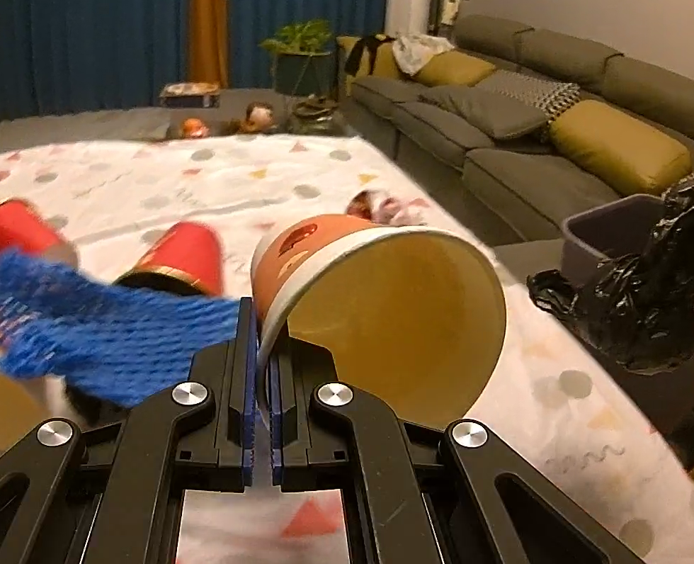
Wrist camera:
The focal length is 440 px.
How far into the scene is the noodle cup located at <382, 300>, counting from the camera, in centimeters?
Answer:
Looks like 15.7 centimeters.
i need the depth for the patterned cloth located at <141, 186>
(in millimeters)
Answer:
Roughly 454 millimeters.
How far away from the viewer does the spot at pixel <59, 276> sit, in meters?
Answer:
I'd estimate 0.183 meters.
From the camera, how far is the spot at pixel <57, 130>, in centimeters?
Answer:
Depth: 226.1 centimeters.
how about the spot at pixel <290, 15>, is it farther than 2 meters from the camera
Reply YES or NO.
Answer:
YES
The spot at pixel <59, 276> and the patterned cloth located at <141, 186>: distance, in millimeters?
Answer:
The distance is about 307 millimeters.
